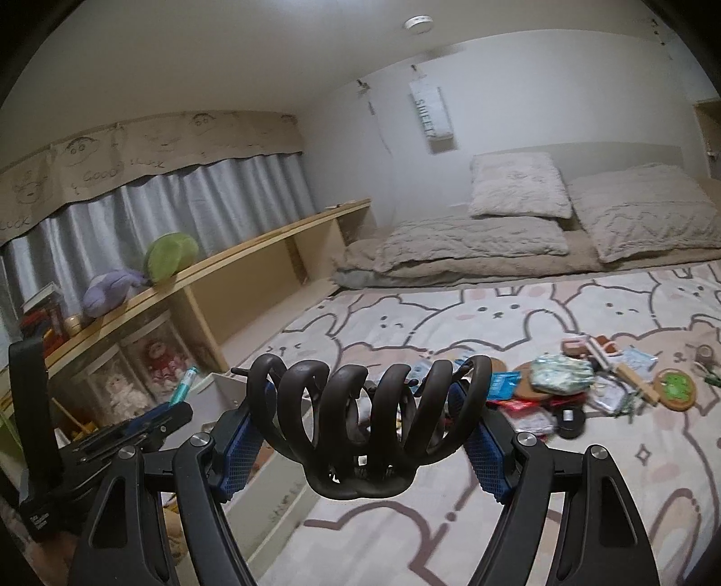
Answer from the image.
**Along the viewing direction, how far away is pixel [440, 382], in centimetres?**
8.6

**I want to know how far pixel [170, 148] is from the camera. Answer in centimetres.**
72.3

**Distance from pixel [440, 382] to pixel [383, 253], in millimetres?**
914

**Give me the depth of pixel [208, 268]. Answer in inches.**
24.7

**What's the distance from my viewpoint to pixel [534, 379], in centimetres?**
34.3

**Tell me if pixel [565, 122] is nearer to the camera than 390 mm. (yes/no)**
No

